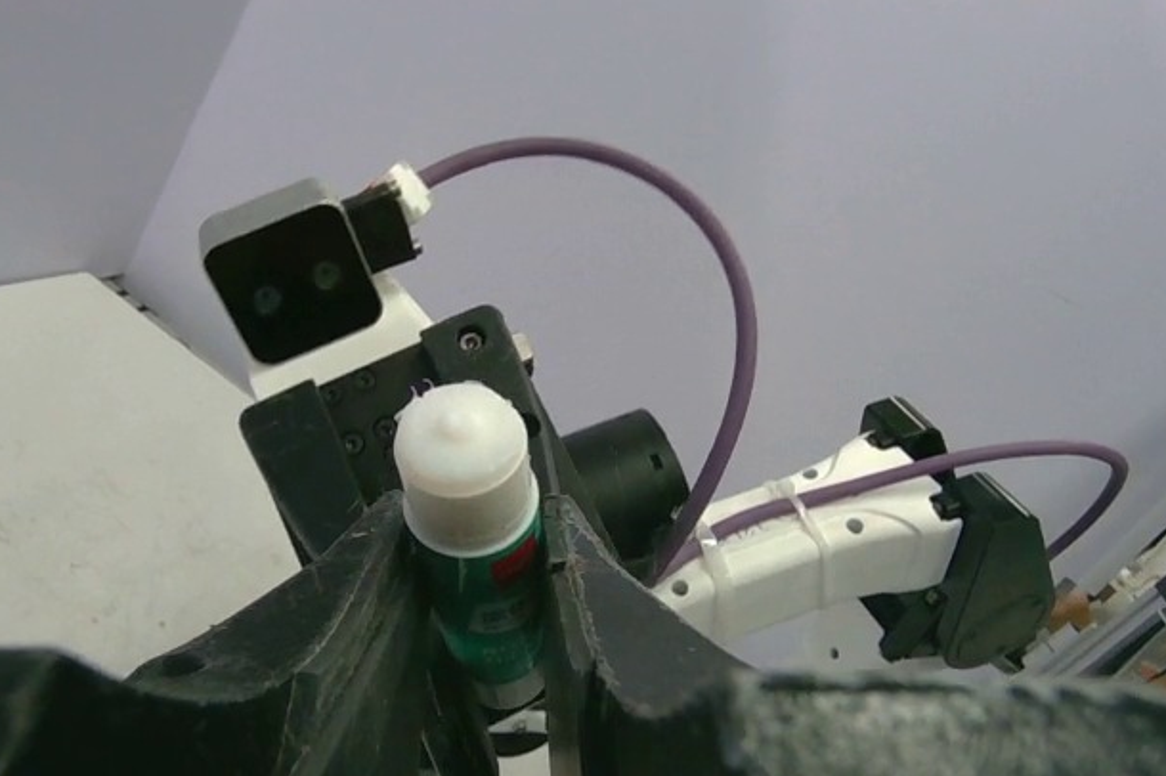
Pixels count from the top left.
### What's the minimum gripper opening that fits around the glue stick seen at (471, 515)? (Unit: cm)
Around 1.7 centimeters, I'd say.

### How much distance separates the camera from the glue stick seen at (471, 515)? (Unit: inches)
4.3 inches.

